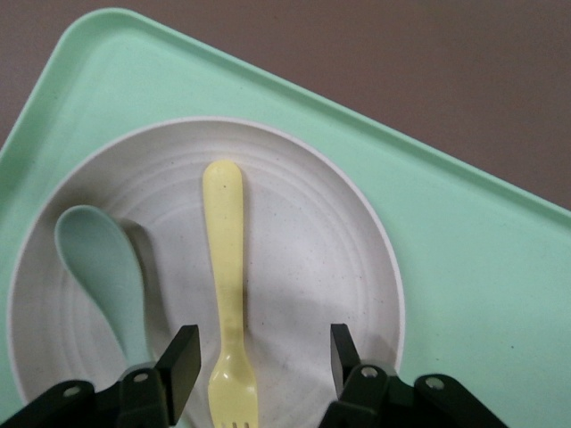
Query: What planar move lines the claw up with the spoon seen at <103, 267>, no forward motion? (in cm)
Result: 8.5 cm to the left, 3.0 cm up
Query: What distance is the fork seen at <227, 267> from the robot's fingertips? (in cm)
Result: about 4.5 cm
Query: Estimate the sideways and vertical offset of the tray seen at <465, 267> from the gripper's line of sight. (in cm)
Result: 11.0 cm to the right, 2.7 cm up
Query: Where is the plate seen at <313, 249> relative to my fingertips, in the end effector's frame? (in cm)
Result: 2.5 cm to the right, 3.8 cm up, 3.2 cm forward
